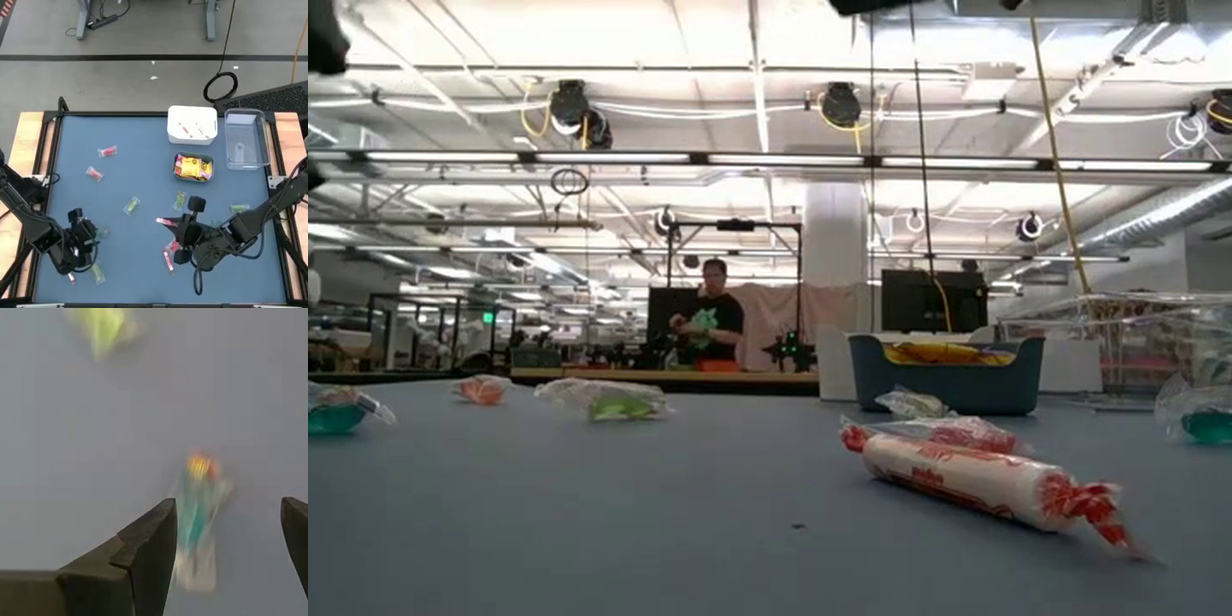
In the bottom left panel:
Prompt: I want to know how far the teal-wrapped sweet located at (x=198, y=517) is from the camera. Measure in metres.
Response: about 0.141 metres

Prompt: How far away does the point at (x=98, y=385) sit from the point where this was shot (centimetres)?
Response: about 18.5 centimetres

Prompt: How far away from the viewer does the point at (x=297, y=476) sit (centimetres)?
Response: about 14.4 centimetres

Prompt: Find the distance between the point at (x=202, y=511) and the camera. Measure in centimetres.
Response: about 14.1 centimetres

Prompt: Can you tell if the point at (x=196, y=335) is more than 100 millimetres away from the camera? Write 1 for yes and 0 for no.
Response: 1

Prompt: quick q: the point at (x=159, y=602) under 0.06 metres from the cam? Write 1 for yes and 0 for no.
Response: 0

